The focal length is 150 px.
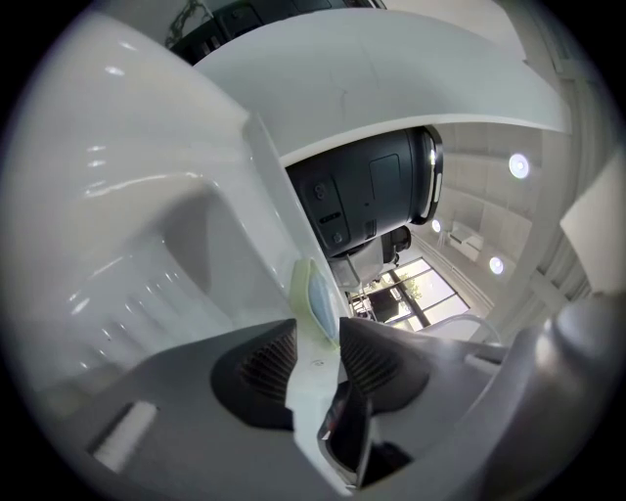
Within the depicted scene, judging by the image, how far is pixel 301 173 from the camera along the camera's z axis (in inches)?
17.09

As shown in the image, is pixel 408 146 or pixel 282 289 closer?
pixel 282 289

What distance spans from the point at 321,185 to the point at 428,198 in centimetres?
50.0

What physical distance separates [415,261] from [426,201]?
622.7 centimetres

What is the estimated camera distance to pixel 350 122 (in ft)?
0.501

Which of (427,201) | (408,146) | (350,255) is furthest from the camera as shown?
(350,255)

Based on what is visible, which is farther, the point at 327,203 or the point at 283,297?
the point at 327,203

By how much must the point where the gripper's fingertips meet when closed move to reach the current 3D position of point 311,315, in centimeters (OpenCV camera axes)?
(-1.1, 1.0, 2.5)

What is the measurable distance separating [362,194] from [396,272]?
615.3cm

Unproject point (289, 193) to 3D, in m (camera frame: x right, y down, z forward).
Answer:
(-0.031, -0.068, 0.170)

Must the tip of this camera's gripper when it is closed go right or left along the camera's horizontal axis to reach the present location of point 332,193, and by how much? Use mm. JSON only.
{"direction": "right", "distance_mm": 52}

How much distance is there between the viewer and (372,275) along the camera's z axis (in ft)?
4.180

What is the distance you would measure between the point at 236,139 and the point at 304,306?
0.167 metres

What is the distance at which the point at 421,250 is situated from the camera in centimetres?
560.8

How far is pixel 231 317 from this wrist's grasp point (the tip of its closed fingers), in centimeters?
8.3

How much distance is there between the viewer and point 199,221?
0.265 ft

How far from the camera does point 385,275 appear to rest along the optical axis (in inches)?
227.50

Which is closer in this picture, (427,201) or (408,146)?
(408,146)

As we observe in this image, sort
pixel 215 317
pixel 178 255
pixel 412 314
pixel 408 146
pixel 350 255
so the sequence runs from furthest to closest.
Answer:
1. pixel 412 314
2. pixel 350 255
3. pixel 408 146
4. pixel 215 317
5. pixel 178 255

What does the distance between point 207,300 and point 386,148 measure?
0.586 m

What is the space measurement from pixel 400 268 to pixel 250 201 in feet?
21.935

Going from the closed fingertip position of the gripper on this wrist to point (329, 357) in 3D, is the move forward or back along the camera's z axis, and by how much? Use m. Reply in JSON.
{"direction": "forward", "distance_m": 0.091}

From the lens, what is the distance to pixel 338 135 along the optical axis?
0.554 feet

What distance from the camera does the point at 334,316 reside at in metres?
0.163

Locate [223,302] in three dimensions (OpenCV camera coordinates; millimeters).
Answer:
(-77, 45, 110)

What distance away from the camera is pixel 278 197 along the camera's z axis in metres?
0.167

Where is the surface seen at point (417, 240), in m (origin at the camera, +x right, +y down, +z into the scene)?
(4.431, -0.421, 5.652)
